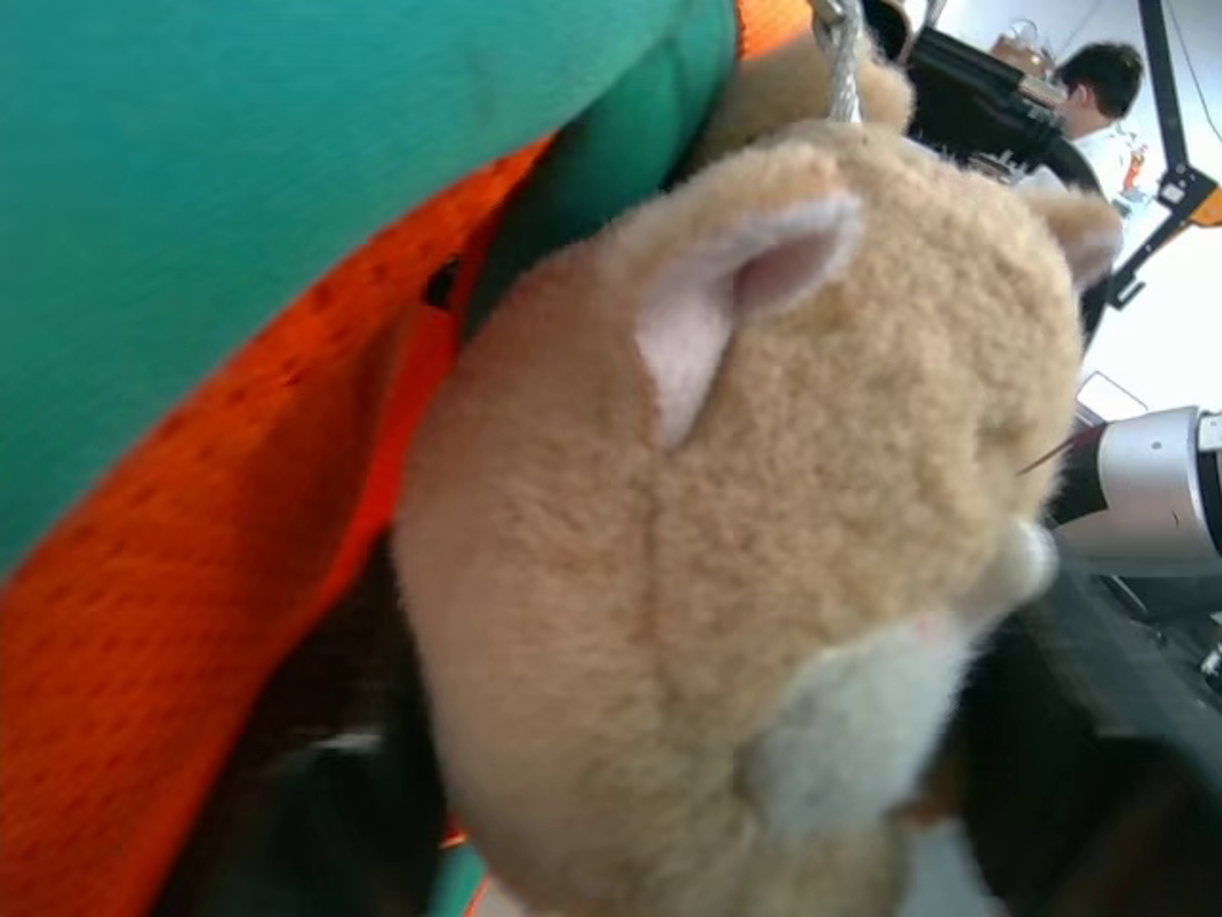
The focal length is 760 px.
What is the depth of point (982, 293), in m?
0.058
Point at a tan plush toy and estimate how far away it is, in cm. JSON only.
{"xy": [718, 530], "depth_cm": 5.5}
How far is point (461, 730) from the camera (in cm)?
6.1
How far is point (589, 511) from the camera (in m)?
0.057
